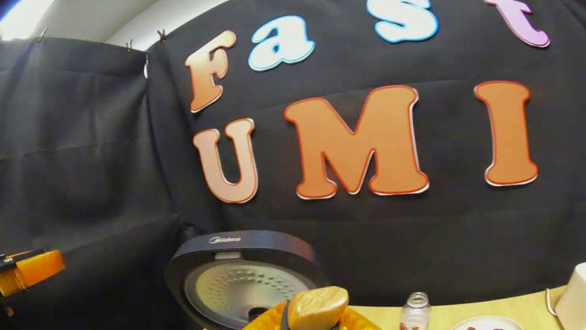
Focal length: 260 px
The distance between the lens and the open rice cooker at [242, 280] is 30.1 centimeters.
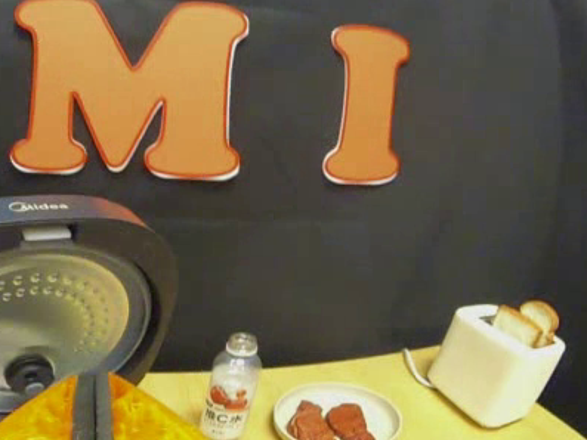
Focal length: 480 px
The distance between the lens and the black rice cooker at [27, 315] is 30.6 centimeters.
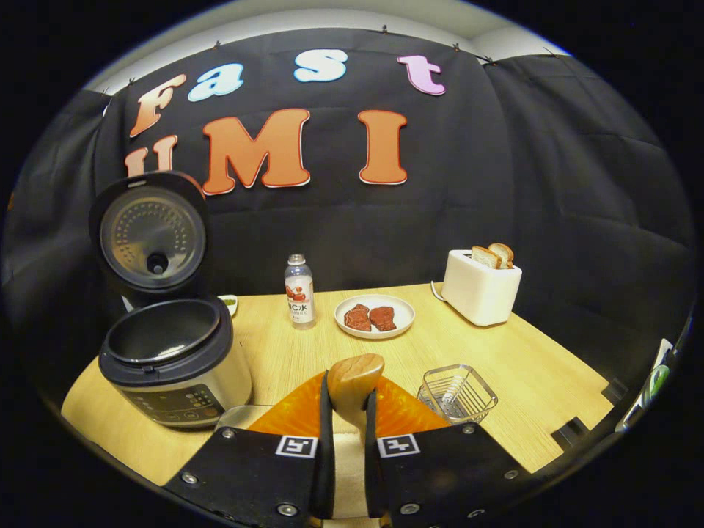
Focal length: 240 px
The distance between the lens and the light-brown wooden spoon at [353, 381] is 10.3 centimeters.
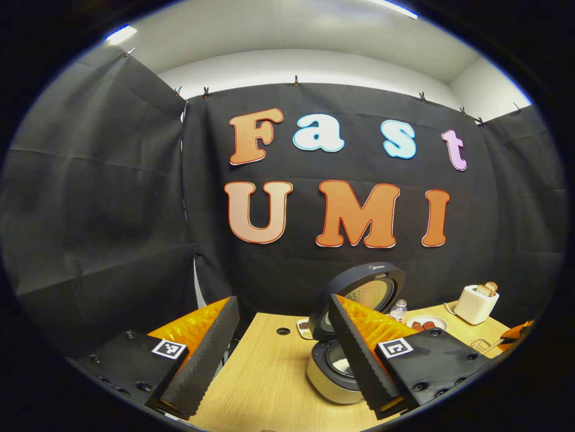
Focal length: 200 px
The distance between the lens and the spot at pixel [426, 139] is 74.4 centimeters.
